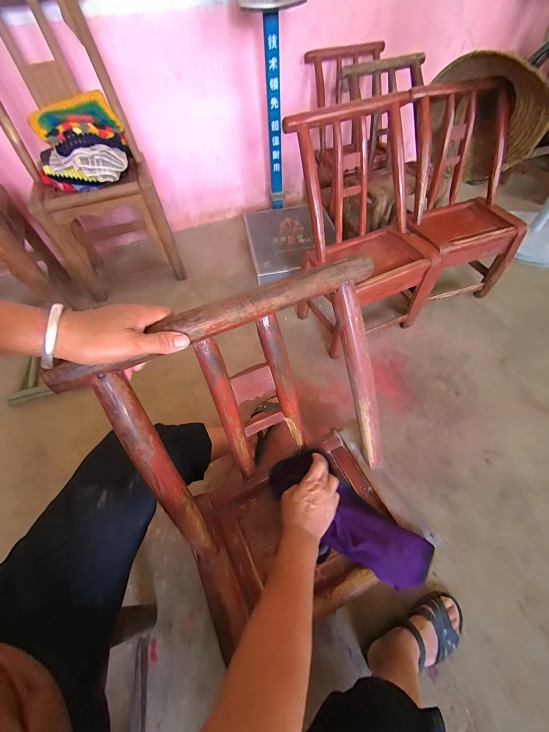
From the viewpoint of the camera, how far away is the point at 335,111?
0.776 metres

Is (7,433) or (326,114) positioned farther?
(7,433)

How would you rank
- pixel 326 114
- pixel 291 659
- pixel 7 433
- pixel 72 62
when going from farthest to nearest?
pixel 72 62 → pixel 7 433 → pixel 326 114 → pixel 291 659

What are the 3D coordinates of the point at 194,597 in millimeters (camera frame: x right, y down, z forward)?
(-195, 562, 686)

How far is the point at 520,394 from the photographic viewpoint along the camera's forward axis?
919 millimetres

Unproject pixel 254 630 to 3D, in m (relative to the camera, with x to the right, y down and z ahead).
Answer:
(-0.021, 0.281, 0.300)

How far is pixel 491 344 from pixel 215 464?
3.550 ft

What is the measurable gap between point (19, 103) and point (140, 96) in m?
0.472

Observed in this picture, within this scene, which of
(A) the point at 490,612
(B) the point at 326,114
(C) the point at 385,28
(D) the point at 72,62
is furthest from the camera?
(C) the point at 385,28

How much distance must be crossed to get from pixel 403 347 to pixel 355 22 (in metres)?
1.541

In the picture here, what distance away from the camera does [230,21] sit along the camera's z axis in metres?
1.138

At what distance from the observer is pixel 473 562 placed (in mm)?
698

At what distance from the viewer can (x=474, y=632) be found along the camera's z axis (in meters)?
0.608

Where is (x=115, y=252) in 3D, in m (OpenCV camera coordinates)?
(-0.881, -0.627, 1.560)

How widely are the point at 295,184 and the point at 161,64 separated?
2.618ft

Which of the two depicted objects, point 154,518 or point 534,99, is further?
point 534,99

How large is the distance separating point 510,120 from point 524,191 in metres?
1.182

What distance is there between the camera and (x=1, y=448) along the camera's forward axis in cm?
92.6

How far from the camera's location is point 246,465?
504 mm

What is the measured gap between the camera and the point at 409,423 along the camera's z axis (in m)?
0.904

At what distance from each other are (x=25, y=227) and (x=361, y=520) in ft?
5.029

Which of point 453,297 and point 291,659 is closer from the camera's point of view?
point 291,659

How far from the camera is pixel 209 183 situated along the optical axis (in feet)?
5.216
